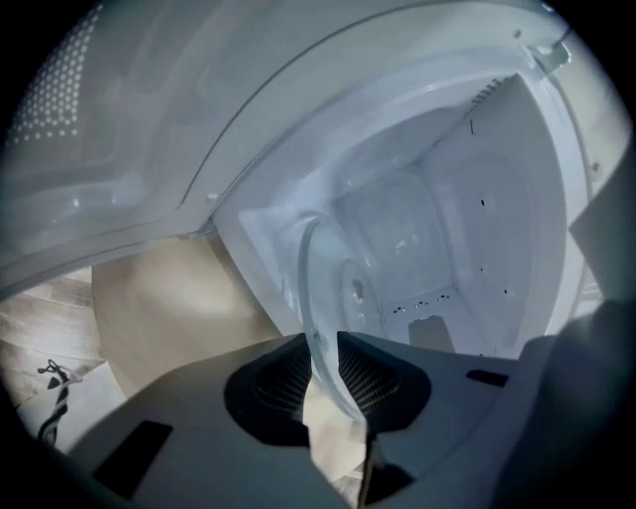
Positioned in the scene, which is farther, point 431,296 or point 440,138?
point 431,296

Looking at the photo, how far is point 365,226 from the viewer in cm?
30.0

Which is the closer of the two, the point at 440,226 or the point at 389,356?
the point at 389,356

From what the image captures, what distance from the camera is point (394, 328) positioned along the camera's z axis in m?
0.271

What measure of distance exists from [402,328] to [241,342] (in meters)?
0.284

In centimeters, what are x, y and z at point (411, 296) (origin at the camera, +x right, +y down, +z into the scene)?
(20.9, 8.9, 30.5)

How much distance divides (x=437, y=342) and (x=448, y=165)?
0.288 metres

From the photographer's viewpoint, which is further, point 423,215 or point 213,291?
point 423,215

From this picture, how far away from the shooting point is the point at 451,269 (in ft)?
0.825

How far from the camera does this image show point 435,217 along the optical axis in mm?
246

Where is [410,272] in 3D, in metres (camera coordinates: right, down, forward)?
(0.196, 0.033, 0.294)

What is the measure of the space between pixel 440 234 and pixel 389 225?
10.8 cm

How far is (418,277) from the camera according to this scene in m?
0.289

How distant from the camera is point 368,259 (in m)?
0.316

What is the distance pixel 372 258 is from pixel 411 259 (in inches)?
3.34

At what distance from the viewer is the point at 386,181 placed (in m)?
0.260

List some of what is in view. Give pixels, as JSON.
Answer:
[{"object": "glass plate", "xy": [316, 289]}]

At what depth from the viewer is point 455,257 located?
0.750ft
